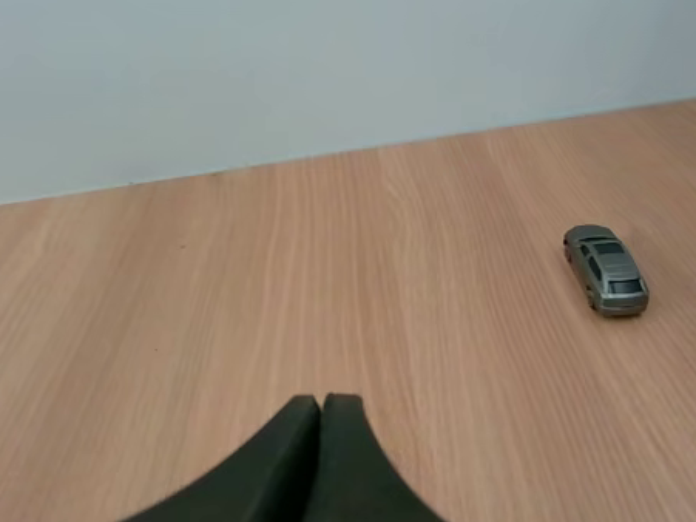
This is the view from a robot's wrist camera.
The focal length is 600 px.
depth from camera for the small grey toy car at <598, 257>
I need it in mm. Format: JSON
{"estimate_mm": 304}
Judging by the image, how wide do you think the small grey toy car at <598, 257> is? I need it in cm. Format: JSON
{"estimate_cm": 3}
